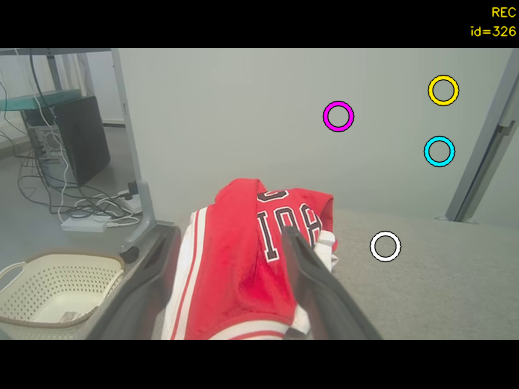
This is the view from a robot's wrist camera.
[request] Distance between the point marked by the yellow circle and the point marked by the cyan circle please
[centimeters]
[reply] 14
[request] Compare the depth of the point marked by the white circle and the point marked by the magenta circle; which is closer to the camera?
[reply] point marked by the white circle
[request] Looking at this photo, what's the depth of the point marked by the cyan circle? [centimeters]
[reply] 67
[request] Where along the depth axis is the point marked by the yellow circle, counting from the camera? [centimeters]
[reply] 61
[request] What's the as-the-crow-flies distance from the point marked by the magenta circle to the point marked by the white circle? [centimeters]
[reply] 41
